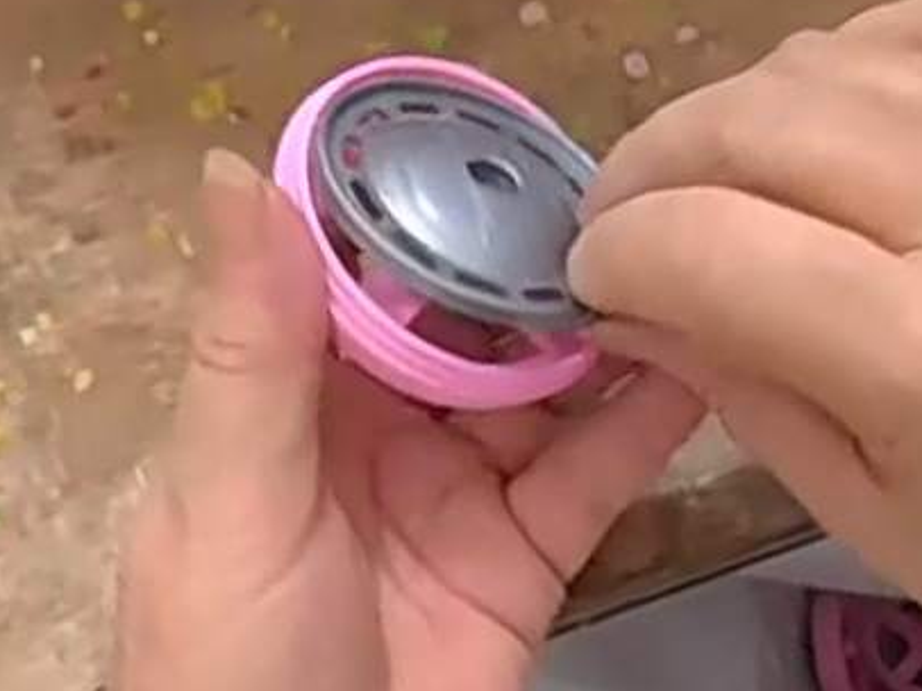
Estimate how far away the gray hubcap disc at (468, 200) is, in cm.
27.1
